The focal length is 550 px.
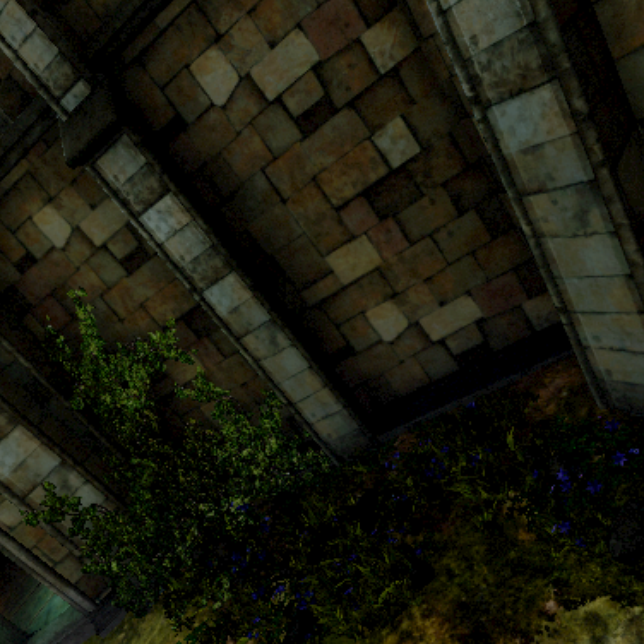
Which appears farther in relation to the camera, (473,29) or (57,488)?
(57,488)

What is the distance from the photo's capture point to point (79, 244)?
746cm

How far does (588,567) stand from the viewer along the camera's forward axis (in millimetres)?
4341

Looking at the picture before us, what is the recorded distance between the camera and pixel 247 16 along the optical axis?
19.4ft

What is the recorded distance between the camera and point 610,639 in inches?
151

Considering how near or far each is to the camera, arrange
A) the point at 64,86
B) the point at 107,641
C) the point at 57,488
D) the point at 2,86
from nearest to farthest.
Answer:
the point at 64,86 < the point at 2,86 < the point at 57,488 < the point at 107,641

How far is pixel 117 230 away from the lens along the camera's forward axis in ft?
23.8

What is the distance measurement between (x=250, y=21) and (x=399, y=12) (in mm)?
1544

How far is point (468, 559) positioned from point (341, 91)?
4.96 metres

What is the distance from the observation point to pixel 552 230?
15.5 ft

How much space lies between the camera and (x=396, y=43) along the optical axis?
5767mm

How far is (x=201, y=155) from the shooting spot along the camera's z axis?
6627 millimetres

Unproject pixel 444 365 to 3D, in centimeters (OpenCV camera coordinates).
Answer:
(161, 59, 723)

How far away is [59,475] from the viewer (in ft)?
25.0

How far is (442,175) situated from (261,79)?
225 cm

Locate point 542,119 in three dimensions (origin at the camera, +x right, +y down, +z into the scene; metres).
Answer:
(1.63, -1.49, 4.18)

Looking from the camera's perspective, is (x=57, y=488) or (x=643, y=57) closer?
(x=643, y=57)

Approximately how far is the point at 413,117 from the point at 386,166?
583 mm

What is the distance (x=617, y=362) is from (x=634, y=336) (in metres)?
0.41

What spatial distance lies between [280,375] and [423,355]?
1.92 meters

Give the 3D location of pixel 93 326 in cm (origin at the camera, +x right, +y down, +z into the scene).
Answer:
(-328, 8, 783)

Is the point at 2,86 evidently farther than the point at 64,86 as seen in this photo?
Yes

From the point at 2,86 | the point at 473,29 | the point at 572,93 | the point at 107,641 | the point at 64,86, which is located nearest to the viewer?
the point at 572,93
